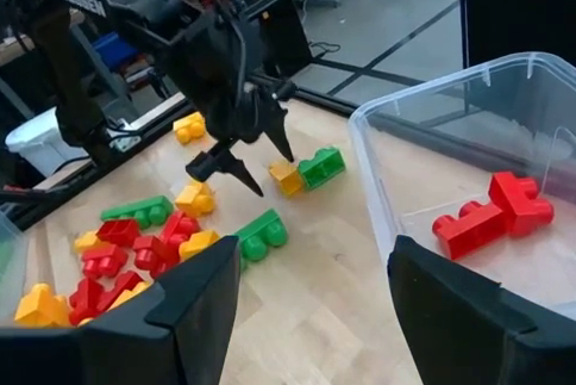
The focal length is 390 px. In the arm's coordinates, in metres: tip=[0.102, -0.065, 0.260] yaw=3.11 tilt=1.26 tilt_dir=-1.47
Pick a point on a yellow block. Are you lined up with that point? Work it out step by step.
Yellow block: pixel (287, 179)
Spot straight below the gripper: below the picture
Offset right in the picture ≈ -0.107 m
Offset up in the picture ≈ 0.356 m
Picture right, in the arm's axes = (cos(yaw), sin(yaw)) = (cos(3.11), sin(3.11)) = (-1.000, 0.032)
Picture up, in the arm's axes = (-sin(yaw), cos(yaw)) = (-0.032, -1.000)
Move = offset right × picture right + offset up × picture up = -0.107 × (-1.000, 0.032) + 0.356 × (-0.032, -1.000) = (0.096, -0.359) m
New position = tip + move = (0.102, -0.065) + (0.096, -0.359) = (0.198, -0.424) m
Length of the move = √(0.096² + (-0.359)²) = 0.372 m
Lined up (within 0.02 m)? 0.372 ≥ 0.02, so no
